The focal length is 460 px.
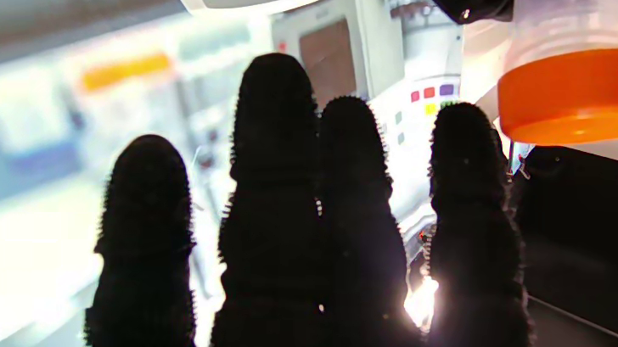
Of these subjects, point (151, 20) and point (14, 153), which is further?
point (151, 20)

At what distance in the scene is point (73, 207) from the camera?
1.992ft

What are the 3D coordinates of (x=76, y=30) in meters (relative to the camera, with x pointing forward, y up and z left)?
(0.568, 0.168, 0.269)

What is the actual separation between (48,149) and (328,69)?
547mm

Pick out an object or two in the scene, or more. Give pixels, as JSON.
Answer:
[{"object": "cap", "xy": [572, 97]}]

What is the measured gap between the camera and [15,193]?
1.835 ft

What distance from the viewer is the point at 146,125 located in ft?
2.154

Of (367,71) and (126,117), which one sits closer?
(126,117)

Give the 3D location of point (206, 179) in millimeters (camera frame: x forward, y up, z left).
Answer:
(751, -9, 158)

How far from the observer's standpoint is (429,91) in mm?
1339

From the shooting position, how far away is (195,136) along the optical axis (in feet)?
2.359

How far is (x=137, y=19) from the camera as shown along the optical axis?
61.7 cm

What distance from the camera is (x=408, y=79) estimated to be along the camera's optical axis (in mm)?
1242

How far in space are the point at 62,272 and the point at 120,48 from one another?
0.952 feet

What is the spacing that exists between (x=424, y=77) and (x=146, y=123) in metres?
0.866

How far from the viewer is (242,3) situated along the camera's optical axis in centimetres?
74.0

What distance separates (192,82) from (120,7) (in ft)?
0.456

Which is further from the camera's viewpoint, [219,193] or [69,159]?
[219,193]
